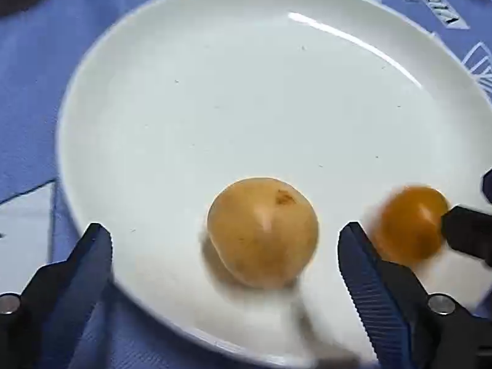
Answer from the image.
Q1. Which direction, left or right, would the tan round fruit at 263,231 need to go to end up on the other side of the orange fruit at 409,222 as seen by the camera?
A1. right

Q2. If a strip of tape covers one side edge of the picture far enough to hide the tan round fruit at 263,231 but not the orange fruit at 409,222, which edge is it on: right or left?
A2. left

